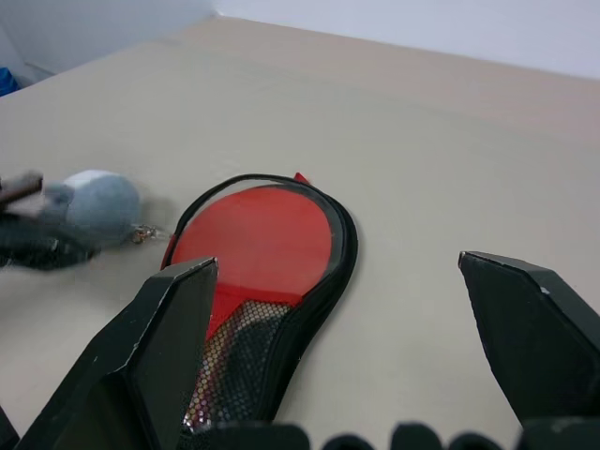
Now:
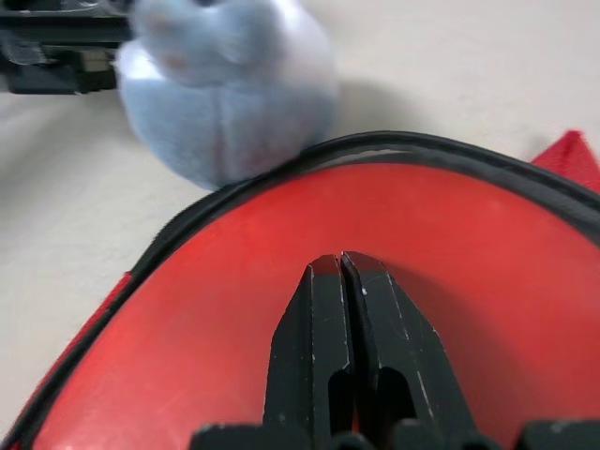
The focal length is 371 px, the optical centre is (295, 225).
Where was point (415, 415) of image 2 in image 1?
on the gripper
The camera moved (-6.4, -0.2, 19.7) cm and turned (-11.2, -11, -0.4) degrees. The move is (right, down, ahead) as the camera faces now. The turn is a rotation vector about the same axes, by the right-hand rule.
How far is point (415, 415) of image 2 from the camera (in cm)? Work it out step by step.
Match in image 1: it moves with the camera, so can't triangulate
Depth ≈ 5.5 cm
